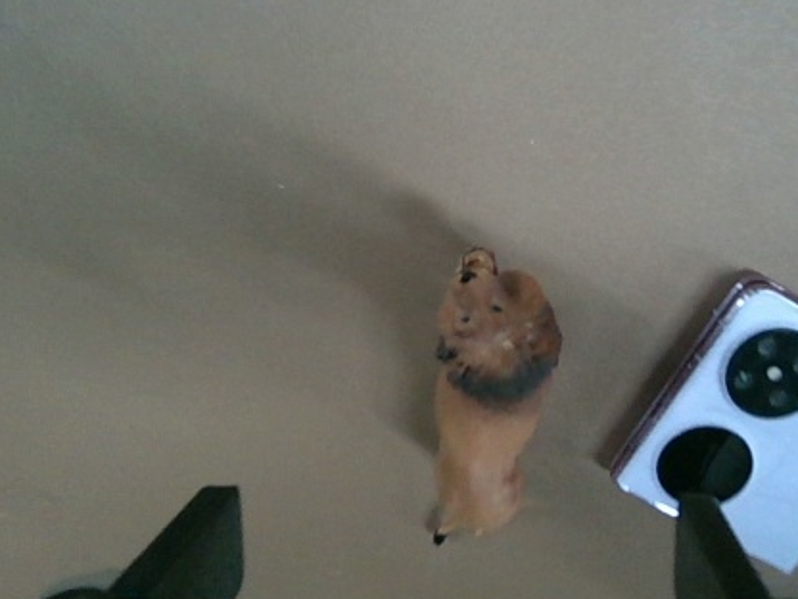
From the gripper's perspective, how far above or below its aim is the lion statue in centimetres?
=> up: 2
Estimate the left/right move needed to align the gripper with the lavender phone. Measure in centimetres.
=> right: 10
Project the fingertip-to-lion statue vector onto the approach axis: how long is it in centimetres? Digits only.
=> 3
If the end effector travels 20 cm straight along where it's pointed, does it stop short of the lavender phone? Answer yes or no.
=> No.
